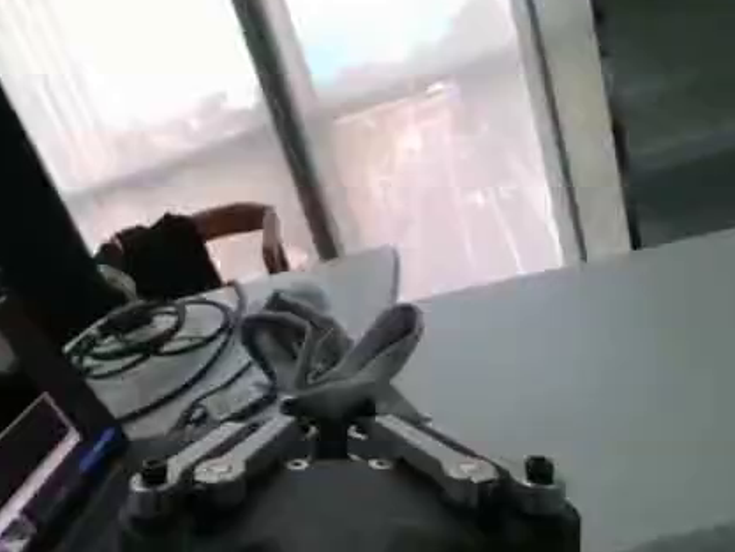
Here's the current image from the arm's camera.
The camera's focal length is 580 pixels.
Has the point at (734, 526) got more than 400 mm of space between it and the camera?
no
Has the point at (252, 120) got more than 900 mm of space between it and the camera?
yes
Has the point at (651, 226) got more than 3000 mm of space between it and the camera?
no
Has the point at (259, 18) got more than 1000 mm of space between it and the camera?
yes
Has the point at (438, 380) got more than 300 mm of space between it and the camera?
yes
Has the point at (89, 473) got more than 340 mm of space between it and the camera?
yes
